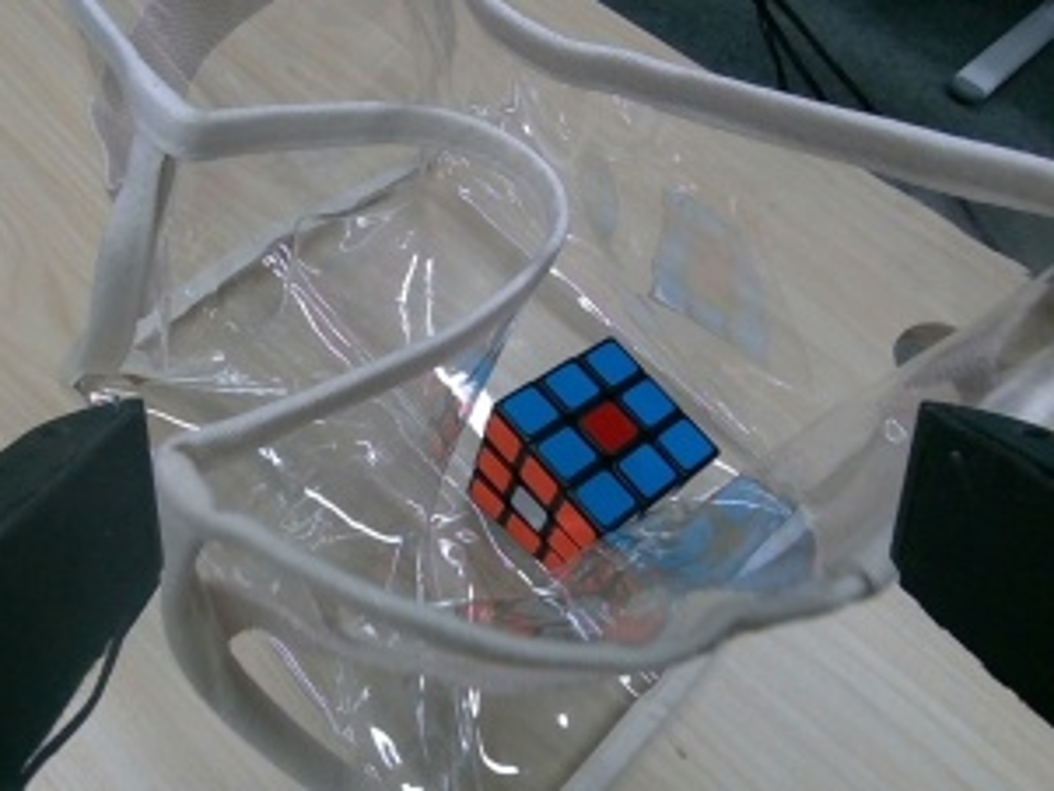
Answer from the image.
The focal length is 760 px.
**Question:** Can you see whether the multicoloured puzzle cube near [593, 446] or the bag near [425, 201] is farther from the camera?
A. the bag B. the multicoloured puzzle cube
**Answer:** A

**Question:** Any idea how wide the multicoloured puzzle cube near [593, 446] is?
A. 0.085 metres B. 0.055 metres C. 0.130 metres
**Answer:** B

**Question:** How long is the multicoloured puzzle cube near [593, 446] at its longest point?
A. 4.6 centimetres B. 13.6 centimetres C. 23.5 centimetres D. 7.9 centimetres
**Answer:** D

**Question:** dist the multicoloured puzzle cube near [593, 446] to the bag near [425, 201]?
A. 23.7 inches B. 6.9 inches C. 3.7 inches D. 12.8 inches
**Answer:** B

